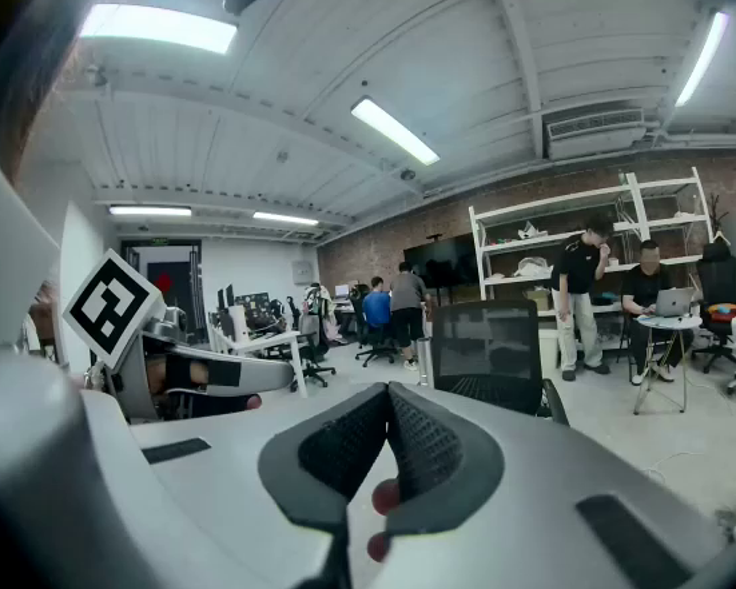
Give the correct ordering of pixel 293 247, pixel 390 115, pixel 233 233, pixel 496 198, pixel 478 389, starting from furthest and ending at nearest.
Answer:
pixel 293 247 → pixel 233 233 → pixel 496 198 → pixel 390 115 → pixel 478 389

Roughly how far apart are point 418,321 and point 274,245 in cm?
479.9

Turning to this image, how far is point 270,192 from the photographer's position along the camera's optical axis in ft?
10.835

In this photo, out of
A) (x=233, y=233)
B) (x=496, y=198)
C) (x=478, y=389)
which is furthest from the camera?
(x=233, y=233)

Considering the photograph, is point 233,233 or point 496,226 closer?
point 496,226

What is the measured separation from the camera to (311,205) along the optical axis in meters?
4.073

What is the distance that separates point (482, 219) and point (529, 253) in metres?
0.887

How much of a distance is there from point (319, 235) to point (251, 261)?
205.3cm

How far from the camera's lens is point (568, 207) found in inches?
70.22

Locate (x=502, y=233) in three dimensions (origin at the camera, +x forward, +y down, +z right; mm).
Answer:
(2631, -942, 2054)

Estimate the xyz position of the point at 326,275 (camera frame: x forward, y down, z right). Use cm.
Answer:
(597.0, -54.6, -123.0)

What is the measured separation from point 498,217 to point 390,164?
1770 millimetres

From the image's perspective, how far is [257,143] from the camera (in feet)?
6.546

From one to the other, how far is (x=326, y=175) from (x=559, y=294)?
11.704ft

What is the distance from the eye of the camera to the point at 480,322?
0.859 m

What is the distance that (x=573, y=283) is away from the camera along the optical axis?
135.6 cm

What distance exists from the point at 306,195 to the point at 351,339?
317.0 centimetres

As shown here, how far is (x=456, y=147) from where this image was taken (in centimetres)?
231.6

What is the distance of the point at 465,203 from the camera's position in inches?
118.93

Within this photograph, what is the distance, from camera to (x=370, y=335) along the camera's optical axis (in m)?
2.999

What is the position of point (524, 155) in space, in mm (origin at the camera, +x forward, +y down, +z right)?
(2242, -2198, 2412)

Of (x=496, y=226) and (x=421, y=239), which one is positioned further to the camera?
(x=421, y=239)

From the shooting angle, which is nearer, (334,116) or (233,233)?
(334,116)
